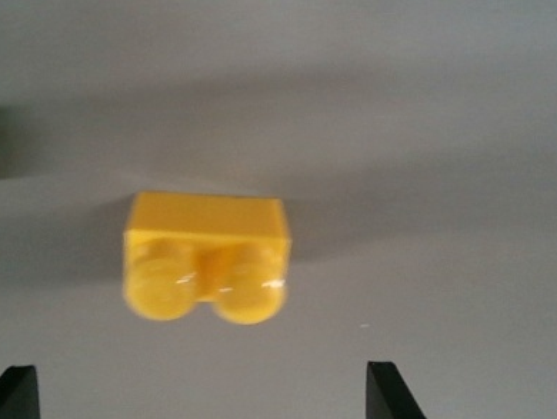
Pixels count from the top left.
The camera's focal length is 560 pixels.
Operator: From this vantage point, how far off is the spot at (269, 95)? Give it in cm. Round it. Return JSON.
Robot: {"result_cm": 23}
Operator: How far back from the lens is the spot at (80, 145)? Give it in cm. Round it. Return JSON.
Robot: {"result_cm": 23}
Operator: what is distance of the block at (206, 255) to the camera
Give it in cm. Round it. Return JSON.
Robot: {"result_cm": 22}
